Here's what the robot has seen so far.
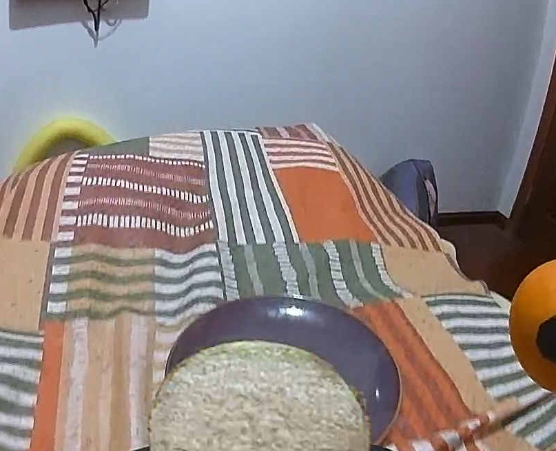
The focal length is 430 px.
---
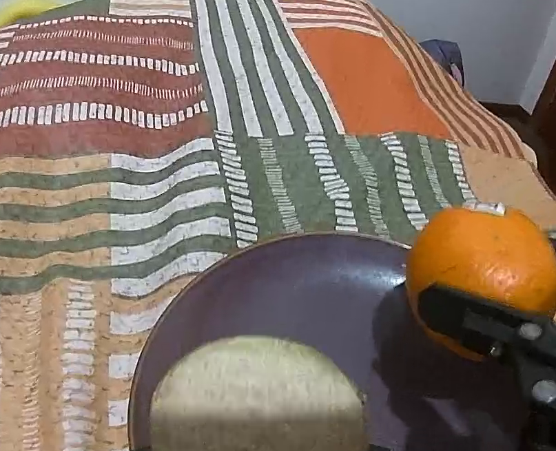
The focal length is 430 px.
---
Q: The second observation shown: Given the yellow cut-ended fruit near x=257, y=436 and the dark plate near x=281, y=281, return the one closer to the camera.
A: the yellow cut-ended fruit
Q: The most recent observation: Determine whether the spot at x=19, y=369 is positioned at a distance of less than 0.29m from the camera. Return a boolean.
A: true
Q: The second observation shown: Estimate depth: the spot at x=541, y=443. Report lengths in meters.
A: 0.076m
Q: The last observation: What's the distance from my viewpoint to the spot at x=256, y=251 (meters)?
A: 0.220m
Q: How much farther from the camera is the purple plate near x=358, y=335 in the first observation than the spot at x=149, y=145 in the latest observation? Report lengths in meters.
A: 0.081m
